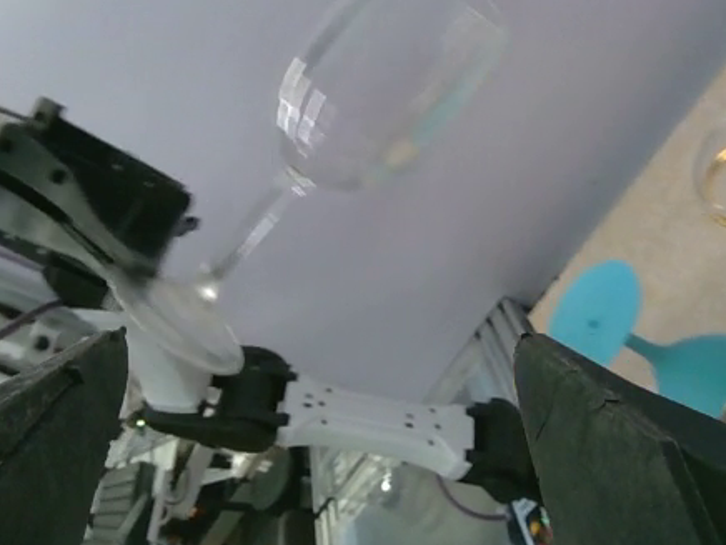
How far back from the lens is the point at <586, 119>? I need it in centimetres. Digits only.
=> 85.6
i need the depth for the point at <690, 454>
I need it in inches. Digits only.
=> 3.2
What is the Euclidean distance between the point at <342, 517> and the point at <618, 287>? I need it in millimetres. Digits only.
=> 937
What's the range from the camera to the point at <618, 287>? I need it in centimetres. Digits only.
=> 38.3
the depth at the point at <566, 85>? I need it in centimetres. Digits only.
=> 82.7
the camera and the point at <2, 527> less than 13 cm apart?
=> yes
